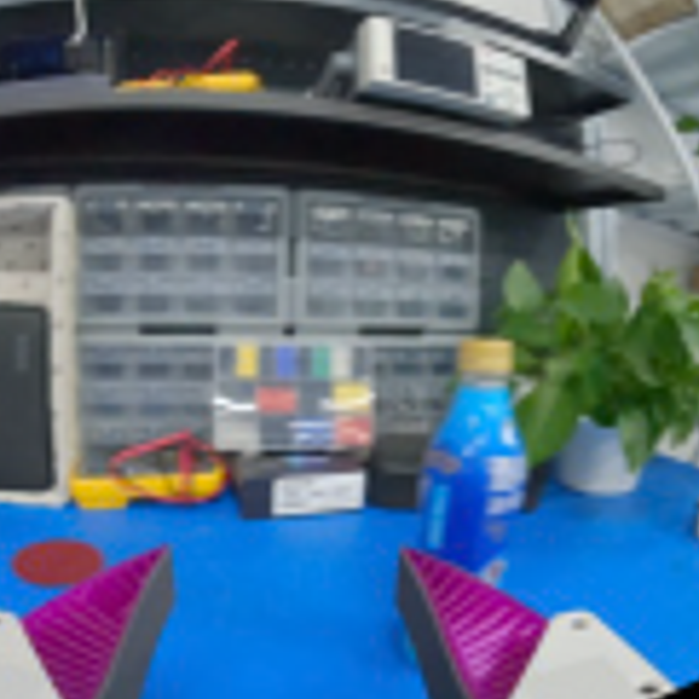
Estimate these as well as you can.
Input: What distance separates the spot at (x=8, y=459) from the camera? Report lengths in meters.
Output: Approximately 0.466 meters
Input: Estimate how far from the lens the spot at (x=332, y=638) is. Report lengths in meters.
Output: Approximately 0.333 meters
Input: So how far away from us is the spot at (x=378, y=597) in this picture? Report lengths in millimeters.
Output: Approximately 393 millimeters
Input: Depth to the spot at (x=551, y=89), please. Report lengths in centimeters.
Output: Approximately 79.5 centimeters
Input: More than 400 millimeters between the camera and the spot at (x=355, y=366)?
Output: Yep
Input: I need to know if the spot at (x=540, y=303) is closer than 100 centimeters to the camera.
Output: Yep
